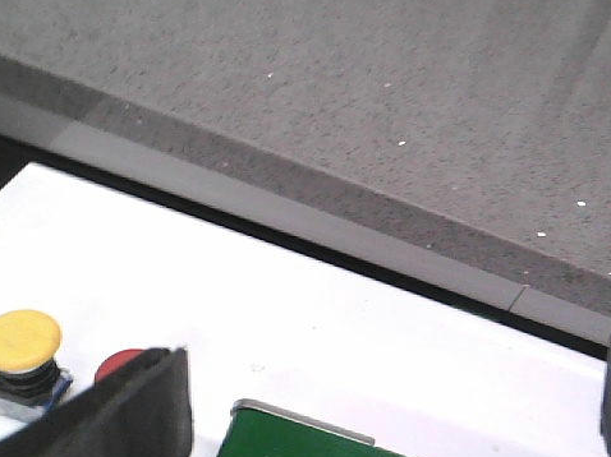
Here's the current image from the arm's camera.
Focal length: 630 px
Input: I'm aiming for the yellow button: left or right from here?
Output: Left for the yellow button.
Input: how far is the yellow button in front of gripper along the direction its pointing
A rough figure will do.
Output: That'd be 205 millimeters.
